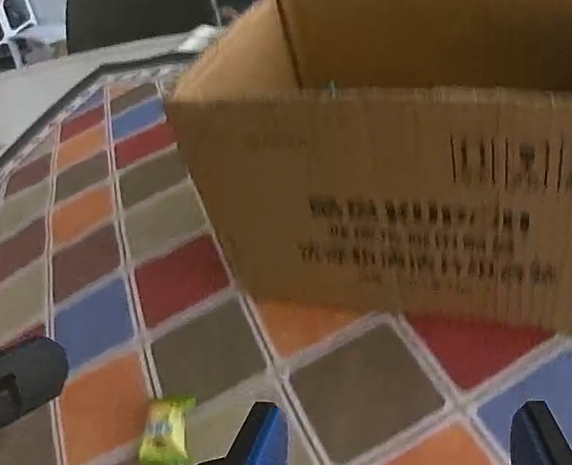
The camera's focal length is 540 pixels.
distance camera to the spot at (402, 385):
26.9 centimetres
line length the spot at (405, 259) to the spot at (425, 395):
7.2 centimetres
estimated depth of the spot at (425, 395):
26.1 centimetres
depth to the spot at (84, 67):
85.8 centimetres
the spot at (405, 259) depth (from camera):
26.0 centimetres
